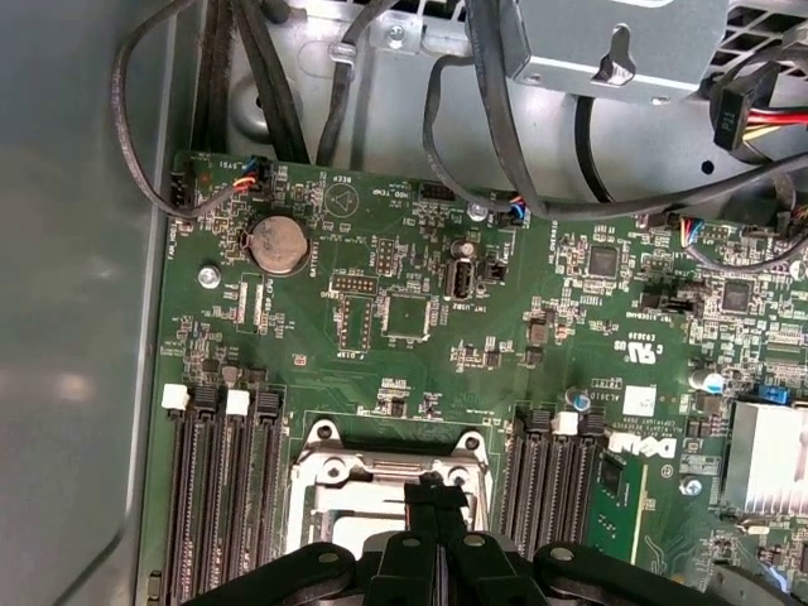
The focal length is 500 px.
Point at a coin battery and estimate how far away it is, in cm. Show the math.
Position in the image: (277, 244)
Edge pixels: (257, 223), (298, 264)
Size in the image = sqrt((298 - 257)^2 + (264 - 223)^2) = 58 px
Real size: about 2.0 cm
Depth = focal length * real size / size in the image = 500 * 2.0 / 58 = 17.2 cm
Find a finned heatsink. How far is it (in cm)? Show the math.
Position in the image: (763, 453)
Edge pixels: (764, 513), (774, 405)
Size in the image = sqrt((774 - 764)^2 + (513 - 405)^2) = 108 px
Real size: about 4.2 cm
Depth = focal length * real size / size in the image = 500 * 4.2 / 108 = 19.4 cm
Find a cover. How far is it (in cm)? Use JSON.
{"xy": [331, 469], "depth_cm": 18.0}
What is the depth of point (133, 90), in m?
0.145
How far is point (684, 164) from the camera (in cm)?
20.8
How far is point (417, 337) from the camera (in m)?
0.187
